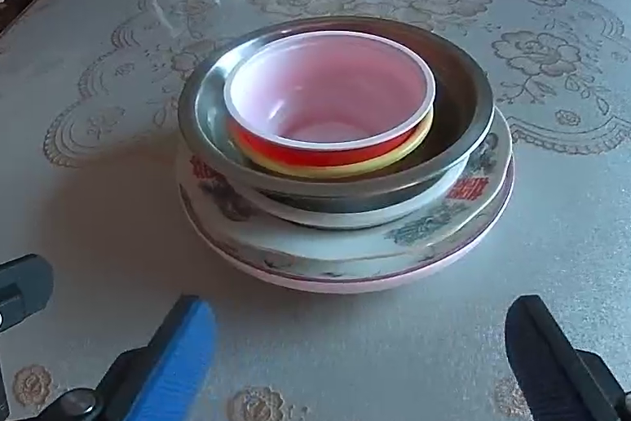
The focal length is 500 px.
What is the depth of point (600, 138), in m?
0.355
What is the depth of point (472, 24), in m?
0.489
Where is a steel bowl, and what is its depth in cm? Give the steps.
Pixel: (461, 113)
Endpoints: (178, 114), (492, 114)
Apparent size = 492 - 178 = 314 px
Real size ~ 16.9 cm
Distance from the camera = focal length * real size / apparent size = 500 * 16.9 / 314 = 26.9 cm
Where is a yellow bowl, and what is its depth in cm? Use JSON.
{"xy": [412, 142], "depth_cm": 24.9}
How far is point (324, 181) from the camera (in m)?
0.241
